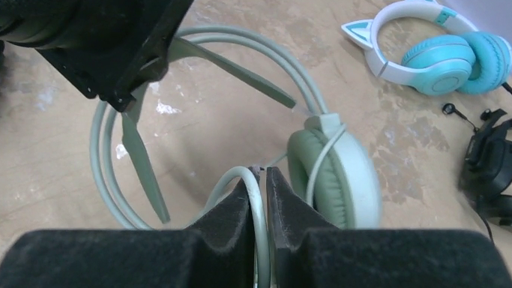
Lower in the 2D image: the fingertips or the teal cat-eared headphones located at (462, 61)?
the fingertips

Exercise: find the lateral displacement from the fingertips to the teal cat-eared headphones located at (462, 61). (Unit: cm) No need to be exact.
right by 25

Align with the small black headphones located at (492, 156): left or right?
right

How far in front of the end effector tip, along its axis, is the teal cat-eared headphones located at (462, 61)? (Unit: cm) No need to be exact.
25

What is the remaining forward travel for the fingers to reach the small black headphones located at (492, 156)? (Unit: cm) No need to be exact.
15

